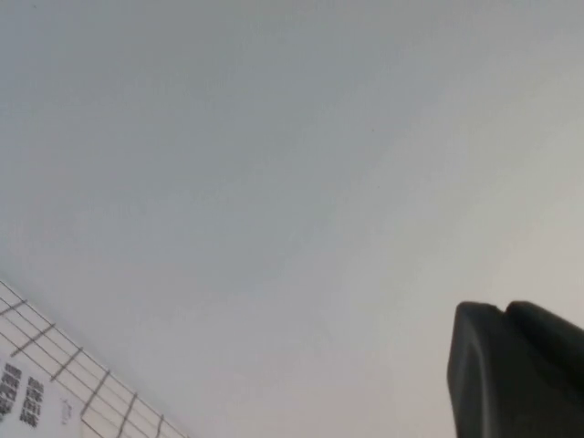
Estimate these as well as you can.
What's the distance to the surface at x=186, y=232 from the camera position? Tell me briefly. Answer: Somewhere near 722 mm.
The surface at x=31, y=64 or the surface at x=255, y=417: which one is nearer the camera? Tell me briefly. Answer: The nearer one is the surface at x=31, y=64.
Kindly provide the distance between the surface at x=99, y=93 and the surface at x=31, y=64. Tell me briefly. Answer: Approximately 85 mm.
